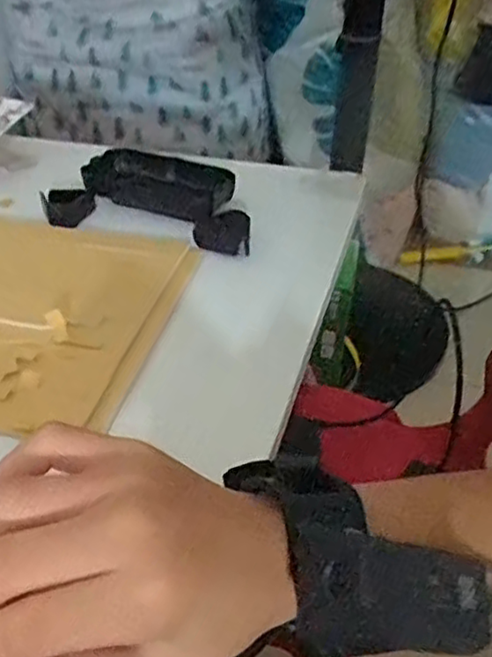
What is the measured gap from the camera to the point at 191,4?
1.222 metres

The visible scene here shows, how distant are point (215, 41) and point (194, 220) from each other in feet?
2.784

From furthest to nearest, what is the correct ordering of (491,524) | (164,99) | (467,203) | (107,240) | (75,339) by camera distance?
(467,203) → (164,99) → (107,240) → (75,339) → (491,524)

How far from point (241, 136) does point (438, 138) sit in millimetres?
428

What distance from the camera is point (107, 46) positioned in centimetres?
122.9

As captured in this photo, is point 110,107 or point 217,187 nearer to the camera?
point 217,187

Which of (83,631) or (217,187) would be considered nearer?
(83,631)

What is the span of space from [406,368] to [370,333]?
0.085 m

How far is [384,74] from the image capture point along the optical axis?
137.0cm

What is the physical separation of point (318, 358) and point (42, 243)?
474 millimetres

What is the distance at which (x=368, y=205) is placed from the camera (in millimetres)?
1483

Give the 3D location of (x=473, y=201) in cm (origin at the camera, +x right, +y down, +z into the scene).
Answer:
(45.5, -24.8, 144.3)

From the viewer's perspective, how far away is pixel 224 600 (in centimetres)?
20.0

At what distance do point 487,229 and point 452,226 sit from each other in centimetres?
7.4

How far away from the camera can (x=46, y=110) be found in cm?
137.6

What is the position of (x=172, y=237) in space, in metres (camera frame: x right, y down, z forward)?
(-0.051, -0.062, 0.482)

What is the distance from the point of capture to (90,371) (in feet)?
1.221

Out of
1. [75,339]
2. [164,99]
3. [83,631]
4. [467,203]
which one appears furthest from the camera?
[467,203]

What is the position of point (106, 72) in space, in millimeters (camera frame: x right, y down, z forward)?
(-253, -452, 1276)

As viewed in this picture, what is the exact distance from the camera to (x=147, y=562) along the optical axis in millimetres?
184

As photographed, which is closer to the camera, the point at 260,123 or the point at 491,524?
the point at 491,524

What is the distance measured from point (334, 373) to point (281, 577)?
0.677 m

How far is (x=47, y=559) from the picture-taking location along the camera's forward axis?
0.180 m
